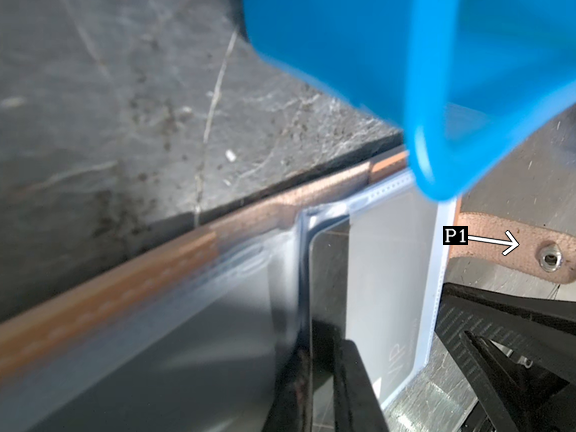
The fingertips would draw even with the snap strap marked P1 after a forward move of 5 centimeters.
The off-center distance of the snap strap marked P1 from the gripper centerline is 8 centimeters to the right.
